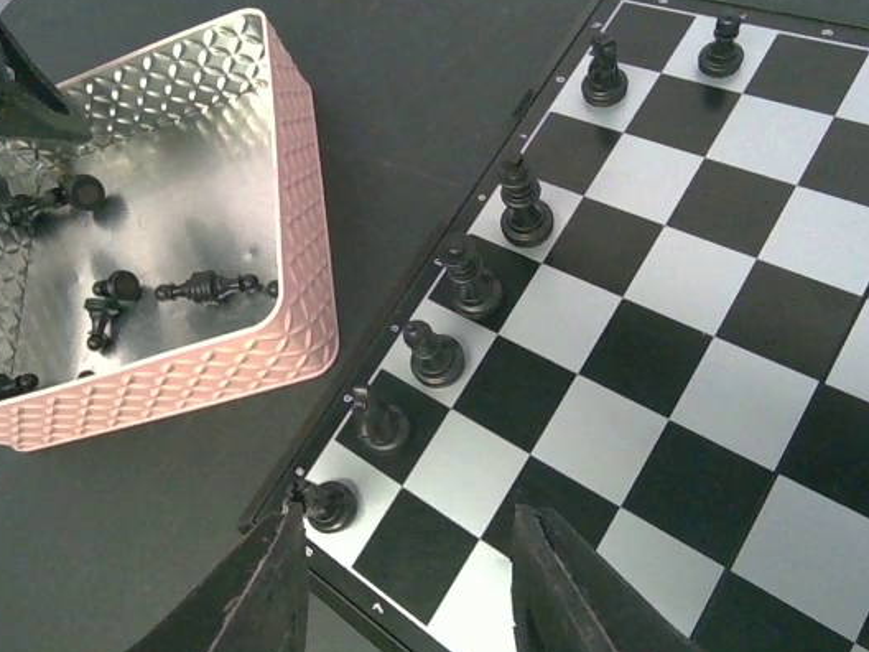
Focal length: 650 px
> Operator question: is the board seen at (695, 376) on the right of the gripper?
yes
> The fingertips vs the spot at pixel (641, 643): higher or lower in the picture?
higher
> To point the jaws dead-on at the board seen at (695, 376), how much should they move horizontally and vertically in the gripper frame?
right 92 millimeters, down 33 millimeters
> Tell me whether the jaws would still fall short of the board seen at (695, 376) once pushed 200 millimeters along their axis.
no
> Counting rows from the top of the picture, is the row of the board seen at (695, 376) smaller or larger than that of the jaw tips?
smaller
